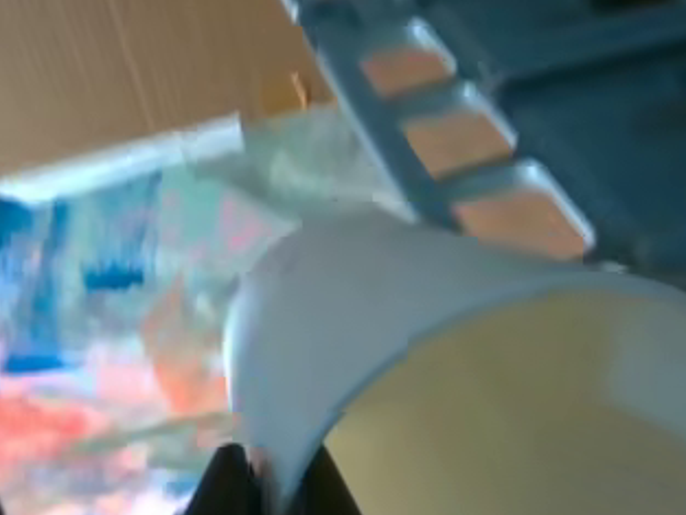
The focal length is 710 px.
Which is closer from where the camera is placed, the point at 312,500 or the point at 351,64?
the point at 312,500

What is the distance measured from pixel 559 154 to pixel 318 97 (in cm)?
47.4

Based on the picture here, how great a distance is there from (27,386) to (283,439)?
2.652 ft

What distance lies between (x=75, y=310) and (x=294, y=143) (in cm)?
29.8

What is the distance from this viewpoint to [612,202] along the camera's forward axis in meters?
0.190

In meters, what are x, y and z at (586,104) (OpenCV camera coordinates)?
(0.070, -0.045, 0.214)

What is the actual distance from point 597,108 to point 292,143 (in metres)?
0.493

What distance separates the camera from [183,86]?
23.60 inches

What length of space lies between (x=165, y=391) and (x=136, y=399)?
37 mm

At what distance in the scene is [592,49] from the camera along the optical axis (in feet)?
0.484

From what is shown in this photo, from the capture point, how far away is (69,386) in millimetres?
821

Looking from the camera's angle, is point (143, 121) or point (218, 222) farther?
point (218, 222)

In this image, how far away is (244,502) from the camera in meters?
0.075

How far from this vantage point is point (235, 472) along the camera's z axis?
8.2 centimetres

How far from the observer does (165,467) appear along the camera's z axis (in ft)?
3.302

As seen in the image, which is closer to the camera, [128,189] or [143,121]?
[143,121]

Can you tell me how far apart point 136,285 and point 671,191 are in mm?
638

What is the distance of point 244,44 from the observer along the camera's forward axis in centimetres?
59.2

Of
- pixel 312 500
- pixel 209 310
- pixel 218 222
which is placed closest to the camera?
pixel 312 500

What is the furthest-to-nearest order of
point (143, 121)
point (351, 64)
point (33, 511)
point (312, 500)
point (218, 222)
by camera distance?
point (33, 511)
point (218, 222)
point (143, 121)
point (351, 64)
point (312, 500)

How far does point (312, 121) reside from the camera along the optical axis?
26.55 inches

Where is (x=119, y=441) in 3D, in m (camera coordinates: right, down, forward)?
(-0.300, 0.247, 0.929)

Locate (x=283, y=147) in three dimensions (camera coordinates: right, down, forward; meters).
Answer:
(-0.059, -0.106, 0.686)
